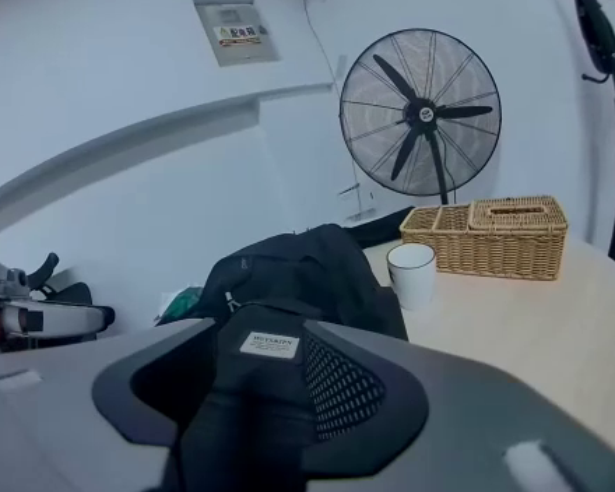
Looking through the camera, point 284,46 is about 41 inches away.
Looking through the camera, point 304,211 is about 55 inches away.
Looking through the camera, point 292,76 is about 44 inches away.
Looking through the camera, point 183,242 is about 41 inches away.
Looking through the camera, point 373,214 is about 64 inches away.
Looking through the camera, point 306,281 is about 17 inches away.
Point 401,60 is at a depth of 28 inches.
